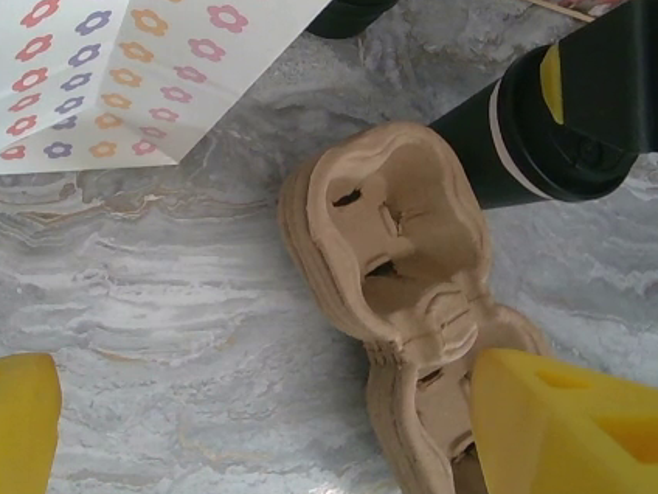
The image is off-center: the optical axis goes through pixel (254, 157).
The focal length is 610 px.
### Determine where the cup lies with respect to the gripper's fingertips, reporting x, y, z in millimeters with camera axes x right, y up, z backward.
(139, 39, -219)

